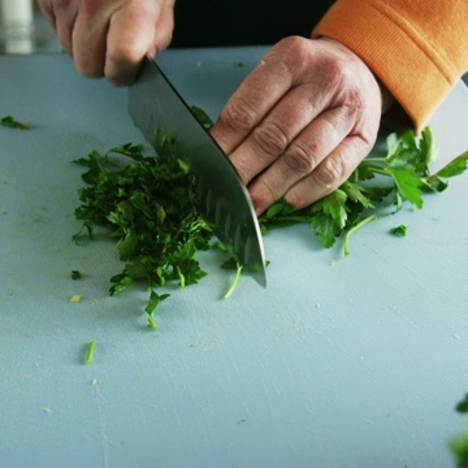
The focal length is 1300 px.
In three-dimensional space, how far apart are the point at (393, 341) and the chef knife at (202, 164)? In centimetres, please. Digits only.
19.0
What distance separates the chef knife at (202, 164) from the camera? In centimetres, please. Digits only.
93.8
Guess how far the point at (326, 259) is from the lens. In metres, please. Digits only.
0.943
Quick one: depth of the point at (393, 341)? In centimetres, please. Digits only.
87.9
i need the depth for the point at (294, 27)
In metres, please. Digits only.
1.211
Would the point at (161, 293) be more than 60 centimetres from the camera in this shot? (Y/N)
Y.
